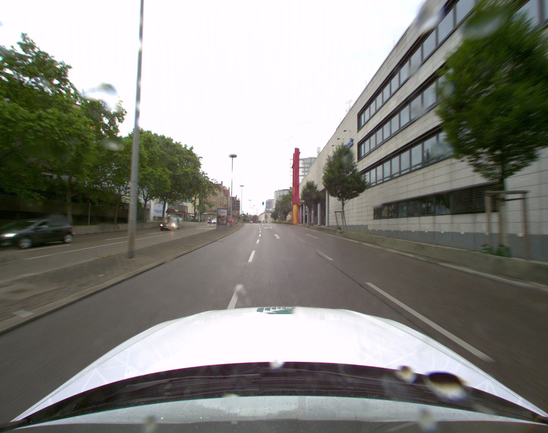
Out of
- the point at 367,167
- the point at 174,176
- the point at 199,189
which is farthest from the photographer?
the point at 199,189

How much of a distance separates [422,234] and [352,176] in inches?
290

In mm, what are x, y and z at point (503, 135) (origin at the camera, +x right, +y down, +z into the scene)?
(6035, -2093, 6316)

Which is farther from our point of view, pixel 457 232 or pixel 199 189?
pixel 199 189

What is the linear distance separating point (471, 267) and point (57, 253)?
15102mm

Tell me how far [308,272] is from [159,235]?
17160mm

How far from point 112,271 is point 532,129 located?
38.6 ft

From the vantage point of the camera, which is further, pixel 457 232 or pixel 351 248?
pixel 457 232

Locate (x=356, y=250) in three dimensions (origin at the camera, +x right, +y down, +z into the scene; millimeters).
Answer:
(3943, 1572, 11413)

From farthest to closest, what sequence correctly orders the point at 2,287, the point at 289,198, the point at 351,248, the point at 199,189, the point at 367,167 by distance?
the point at 289,198, the point at 199,189, the point at 367,167, the point at 351,248, the point at 2,287

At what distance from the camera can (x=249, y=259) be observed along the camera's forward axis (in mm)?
8978

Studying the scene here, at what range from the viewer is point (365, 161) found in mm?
26888

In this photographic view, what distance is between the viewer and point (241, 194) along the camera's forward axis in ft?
251

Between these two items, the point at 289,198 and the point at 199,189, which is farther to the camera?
the point at 289,198

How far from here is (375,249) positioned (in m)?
11.4

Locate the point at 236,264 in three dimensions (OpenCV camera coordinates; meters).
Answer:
(-1.25, 1.57, 7.92)

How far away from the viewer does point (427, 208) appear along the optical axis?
791 inches

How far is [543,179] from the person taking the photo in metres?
9.48

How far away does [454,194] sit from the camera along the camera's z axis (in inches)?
546

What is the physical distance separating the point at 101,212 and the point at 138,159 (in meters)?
38.8

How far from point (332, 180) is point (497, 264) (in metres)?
15.5

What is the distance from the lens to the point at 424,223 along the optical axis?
16632 mm

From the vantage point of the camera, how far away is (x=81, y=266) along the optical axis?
678cm
